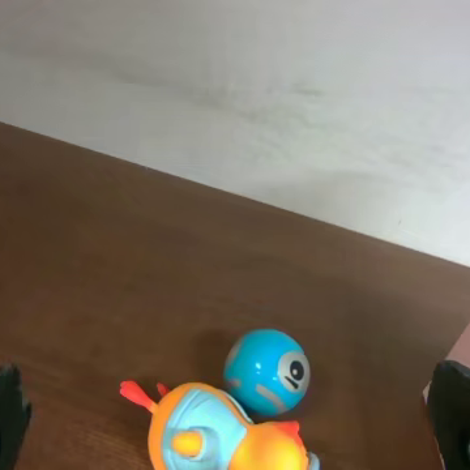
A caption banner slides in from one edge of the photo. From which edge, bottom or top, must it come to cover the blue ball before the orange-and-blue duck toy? Top
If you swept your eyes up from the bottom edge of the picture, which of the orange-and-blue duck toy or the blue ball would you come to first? The orange-and-blue duck toy
